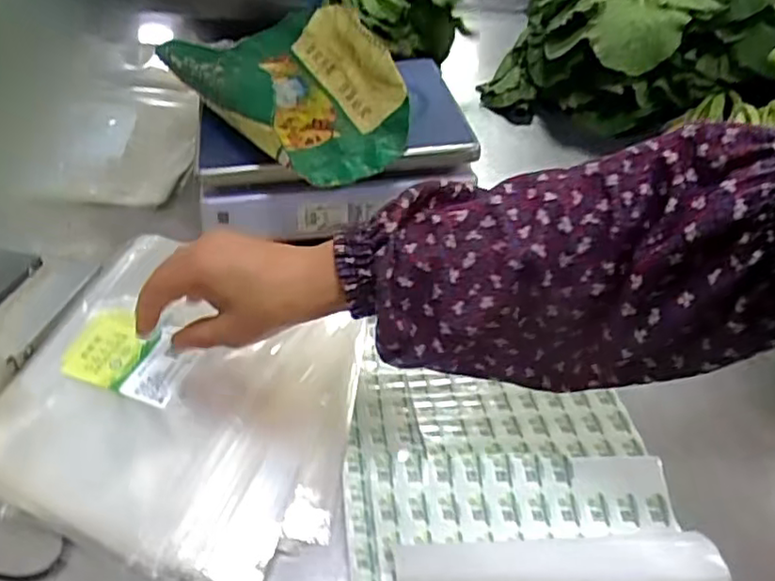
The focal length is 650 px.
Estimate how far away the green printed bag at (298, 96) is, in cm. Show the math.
Edge pixels: (157, 56), (392, 58)
Actual span ≈ 25.2 cm
Span in pixels = √((392 − 157)² + (58 − 56)²) = 235 px
Distance = focal length × actual span ÷ span in pixels = 650 × 25.2 ÷ 235 = 69.7 cm
